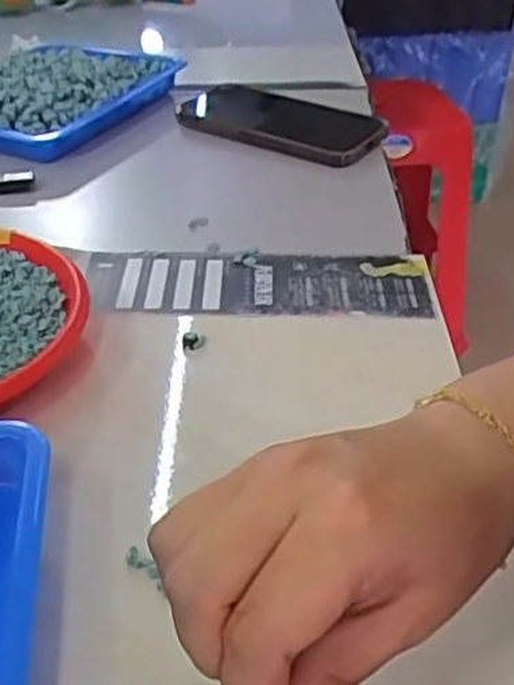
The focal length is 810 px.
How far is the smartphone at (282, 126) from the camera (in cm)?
65.6
